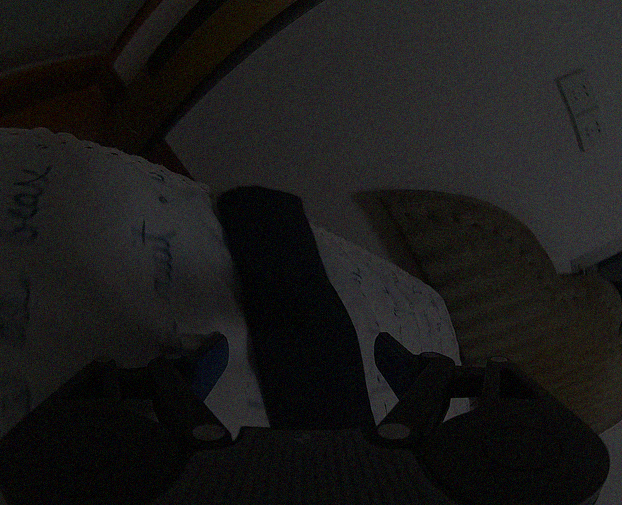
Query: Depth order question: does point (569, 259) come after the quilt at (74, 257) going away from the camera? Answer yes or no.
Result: Yes
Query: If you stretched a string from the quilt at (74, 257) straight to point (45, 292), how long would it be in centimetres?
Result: 2 cm
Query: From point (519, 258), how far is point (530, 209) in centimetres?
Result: 12 cm
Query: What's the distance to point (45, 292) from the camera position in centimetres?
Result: 8 cm
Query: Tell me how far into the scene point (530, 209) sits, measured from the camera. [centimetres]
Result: 59 cm
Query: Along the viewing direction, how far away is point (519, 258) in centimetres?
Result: 61 cm
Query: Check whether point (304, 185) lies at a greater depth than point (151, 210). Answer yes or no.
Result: Yes
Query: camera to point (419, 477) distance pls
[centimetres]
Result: 4 cm
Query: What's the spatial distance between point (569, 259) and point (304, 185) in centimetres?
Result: 71 cm
